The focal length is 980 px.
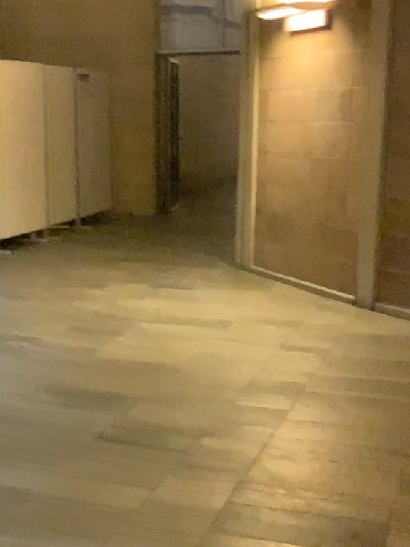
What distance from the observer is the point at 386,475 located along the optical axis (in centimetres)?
400

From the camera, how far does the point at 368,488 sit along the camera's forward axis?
385cm

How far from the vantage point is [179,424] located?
14.8ft

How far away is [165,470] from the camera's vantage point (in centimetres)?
397

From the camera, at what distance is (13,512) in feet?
11.5
